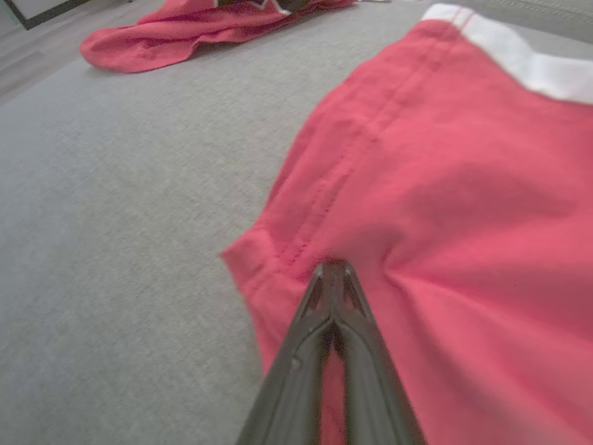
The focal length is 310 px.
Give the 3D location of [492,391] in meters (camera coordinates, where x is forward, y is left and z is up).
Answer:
(0.073, -0.053, -0.046)

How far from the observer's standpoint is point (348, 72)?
0.219 m

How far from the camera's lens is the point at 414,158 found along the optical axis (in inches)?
3.83

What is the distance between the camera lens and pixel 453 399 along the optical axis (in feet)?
0.256

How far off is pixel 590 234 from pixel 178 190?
0.616 feet

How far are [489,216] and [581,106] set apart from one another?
53 mm

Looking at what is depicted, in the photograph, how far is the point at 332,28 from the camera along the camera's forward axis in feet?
0.899

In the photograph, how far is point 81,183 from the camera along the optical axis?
21.6cm

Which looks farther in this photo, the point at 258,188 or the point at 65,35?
the point at 65,35

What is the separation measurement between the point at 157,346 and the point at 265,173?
100 millimetres

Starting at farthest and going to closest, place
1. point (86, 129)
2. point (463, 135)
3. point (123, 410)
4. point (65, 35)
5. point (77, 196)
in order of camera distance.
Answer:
point (65, 35), point (86, 129), point (77, 196), point (123, 410), point (463, 135)

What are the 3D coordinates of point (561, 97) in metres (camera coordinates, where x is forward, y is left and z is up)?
(0.098, -0.093, 0.044)

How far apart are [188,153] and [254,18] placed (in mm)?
149

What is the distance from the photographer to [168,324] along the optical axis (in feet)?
0.456

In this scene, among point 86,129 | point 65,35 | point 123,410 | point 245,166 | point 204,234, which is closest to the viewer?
point 123,410

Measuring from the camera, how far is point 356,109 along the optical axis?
0.358ft

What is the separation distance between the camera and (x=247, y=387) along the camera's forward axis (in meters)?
0.114

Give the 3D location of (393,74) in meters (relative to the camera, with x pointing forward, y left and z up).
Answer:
(0.114, -0.036, 0.055)

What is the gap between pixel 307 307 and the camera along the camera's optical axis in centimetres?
7.8

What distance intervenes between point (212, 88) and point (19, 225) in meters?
0.160

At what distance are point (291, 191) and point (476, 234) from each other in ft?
0.204

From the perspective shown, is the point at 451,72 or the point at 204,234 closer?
the point at 451,72

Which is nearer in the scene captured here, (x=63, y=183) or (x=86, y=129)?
(x=63, y=183)
